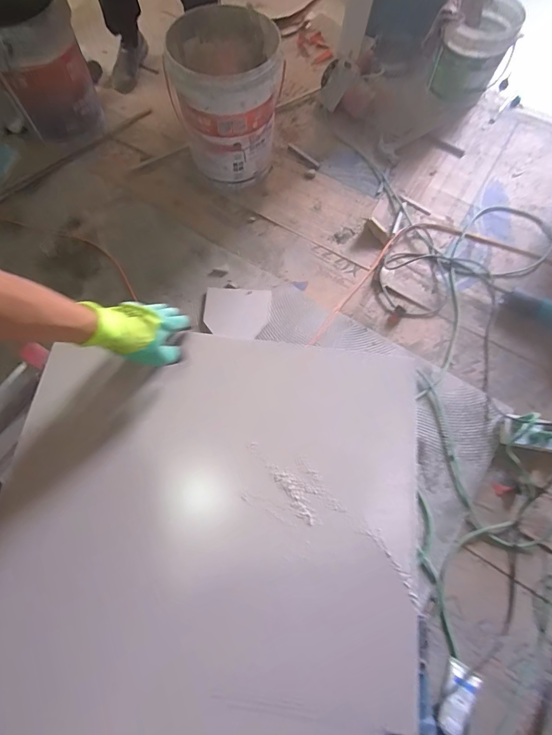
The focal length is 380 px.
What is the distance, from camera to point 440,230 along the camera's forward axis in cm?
115.2

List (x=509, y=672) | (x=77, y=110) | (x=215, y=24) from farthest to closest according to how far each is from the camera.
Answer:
(x=77, y=110) > (x=215, y=24) > (x=509, y=672)

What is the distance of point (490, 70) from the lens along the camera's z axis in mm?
1207

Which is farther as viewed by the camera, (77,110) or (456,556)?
(77,110)

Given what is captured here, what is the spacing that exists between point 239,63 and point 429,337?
0.936 meters

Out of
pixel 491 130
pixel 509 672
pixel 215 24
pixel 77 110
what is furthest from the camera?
pixel 491 130

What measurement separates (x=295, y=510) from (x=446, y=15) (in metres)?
1.431

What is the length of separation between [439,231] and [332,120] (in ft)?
1.727

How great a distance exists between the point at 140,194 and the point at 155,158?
0.475 feet

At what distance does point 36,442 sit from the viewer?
562 millimetres

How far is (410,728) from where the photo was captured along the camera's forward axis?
17.80 inches

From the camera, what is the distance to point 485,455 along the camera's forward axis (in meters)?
0.930

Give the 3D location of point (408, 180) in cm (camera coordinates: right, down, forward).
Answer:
(41.3, -58.3, 121.2)

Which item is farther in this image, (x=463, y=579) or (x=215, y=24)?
(x=215, y=24)

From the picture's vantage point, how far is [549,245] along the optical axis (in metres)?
1.121

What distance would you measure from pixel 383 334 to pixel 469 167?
647 millimetres

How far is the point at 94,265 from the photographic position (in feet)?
3.624

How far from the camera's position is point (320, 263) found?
1.134 meters

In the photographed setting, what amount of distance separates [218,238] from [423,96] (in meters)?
0.898

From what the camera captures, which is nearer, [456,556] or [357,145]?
[456,556]

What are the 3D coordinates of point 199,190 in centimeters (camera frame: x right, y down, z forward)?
(-24.3, -56.3, 121.4)

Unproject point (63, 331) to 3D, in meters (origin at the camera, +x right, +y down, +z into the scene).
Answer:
(-0.231, -0.039, 0.407)

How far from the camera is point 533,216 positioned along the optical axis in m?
1.161
